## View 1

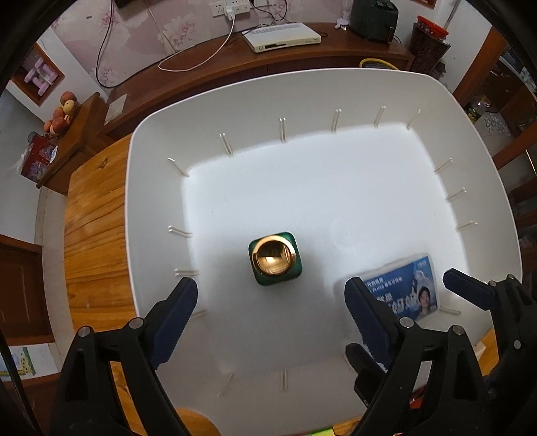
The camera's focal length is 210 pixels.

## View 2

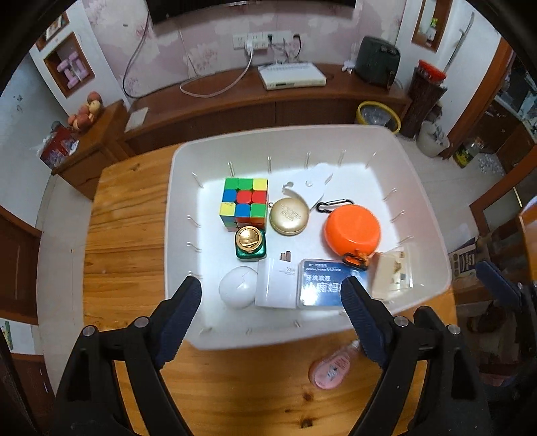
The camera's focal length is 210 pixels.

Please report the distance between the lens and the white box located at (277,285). approximately 22.5cm
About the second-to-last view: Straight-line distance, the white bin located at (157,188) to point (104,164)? approximately 18.8cm
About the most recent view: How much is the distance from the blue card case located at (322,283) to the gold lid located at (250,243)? approximately 9.4cm
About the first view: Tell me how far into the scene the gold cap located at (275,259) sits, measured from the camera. approximately 14.0cm
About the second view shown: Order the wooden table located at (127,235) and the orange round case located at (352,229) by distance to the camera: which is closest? the orange round case
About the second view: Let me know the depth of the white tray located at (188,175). approximately 26.6cm
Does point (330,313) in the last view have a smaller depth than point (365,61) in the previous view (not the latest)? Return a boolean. true
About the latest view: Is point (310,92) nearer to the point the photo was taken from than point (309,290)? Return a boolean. false
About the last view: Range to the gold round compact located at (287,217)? approximately 27.2cm
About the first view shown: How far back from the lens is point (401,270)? approximately 13.7cm
